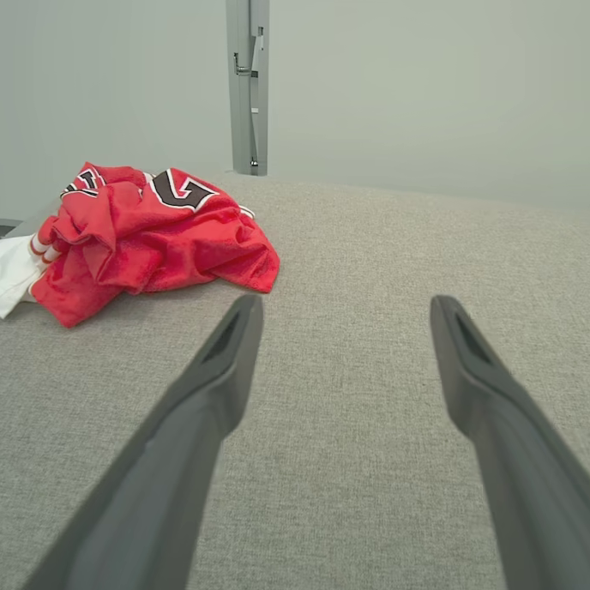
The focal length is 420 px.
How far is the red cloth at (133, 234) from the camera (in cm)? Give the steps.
Physical size ≈ 14.7 cm
Edges: (47, 250), (251, 214)
Size in the image = √((251 − 47)² + (250 − 214)²) = 207 px
Depth = focal length × physical size ÷ size in the image = 420 × 14.7 ÷ 207 = 29.8 cm
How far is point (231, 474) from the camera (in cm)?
21.0
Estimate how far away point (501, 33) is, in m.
0.642
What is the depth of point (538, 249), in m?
0.388
